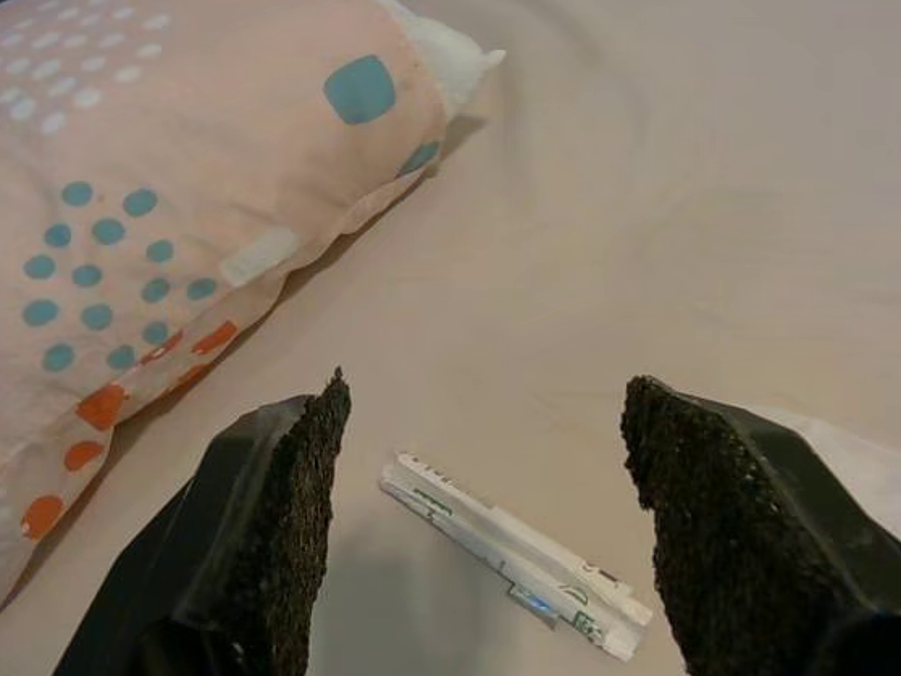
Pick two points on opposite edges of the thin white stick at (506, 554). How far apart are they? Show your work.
Actual size ≈ 14.5 cm
Edge pixels: (380, 478), (641, 635)
Size in the image = √((641 - 380)² + (635 - 478)²) = 305 px
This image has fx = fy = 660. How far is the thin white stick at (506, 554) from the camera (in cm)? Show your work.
Depth = focal length × actual size / size in the image = 660 × 14.5 / 305 = 31.4 cm
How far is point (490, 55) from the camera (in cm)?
42.1
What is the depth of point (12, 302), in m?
0.325
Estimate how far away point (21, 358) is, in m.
0.328
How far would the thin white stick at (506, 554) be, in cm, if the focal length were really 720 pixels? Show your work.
Depth = focal length × actual size / size in the image = 720 × 14.5 / 305 = 34.2 cm
